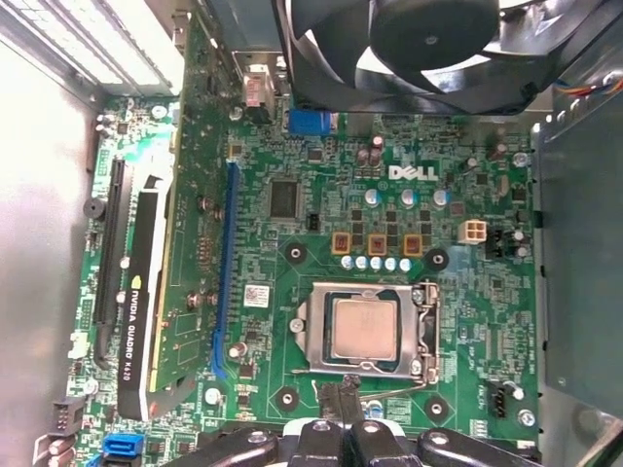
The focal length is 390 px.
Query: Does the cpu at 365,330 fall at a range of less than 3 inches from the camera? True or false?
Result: false
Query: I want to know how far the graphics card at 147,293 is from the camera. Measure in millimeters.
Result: about 137 millimeters
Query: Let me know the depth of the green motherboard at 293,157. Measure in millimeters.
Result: about 215 millimeters
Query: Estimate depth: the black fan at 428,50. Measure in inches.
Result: about 4.7 inches
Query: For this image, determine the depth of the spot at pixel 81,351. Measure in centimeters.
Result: about 20.2 centimeters
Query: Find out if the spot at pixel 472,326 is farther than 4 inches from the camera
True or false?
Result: true
